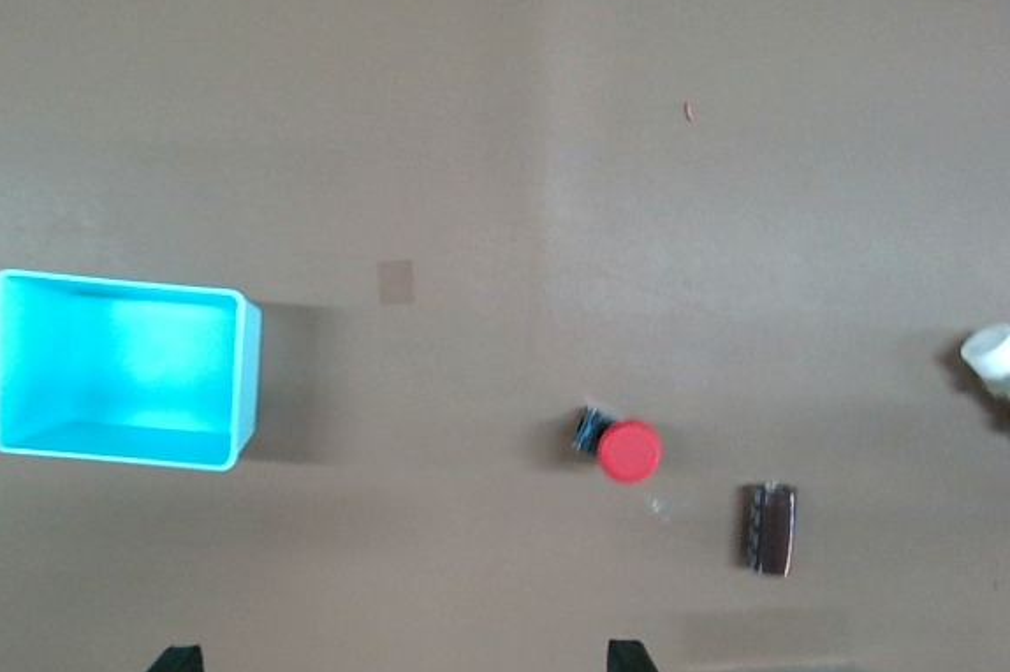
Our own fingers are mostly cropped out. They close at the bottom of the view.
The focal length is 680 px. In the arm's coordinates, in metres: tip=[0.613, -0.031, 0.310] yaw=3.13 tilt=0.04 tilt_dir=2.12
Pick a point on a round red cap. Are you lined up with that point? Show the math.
Round red cap: at (629, 454)
Going straight down, the gripper lands at: (427, 433)
Gap right in the picture ≈ 0.122 m
Gap up in the picture ≈ -0.002 m
Picture right, in the arm's axes = (cos(yaw), sin(yaw)) = (cos(3.13), sin(3.13)) = (-1.000, 0.012)
Picture up, in the arm's axes = (-sin(yaw), cos(yaw)) = (-0.012, -1.000)
Move = gap right × picture right + gap up × picture up = 0.122 × (-1.000, 0.012) + (-0.002) × (-0.012, -1.000) = (-0.122, 0.003) m
Target = tip + move = (0.613, -0.031) + (-0.122, 0.003) = (0.491, -0.028) m
Length of the move = √((-0.122)² + 0.003²) = 0.122 m
Lined up (within 0.02 m)? 0.122 ≥ 0.02, so no
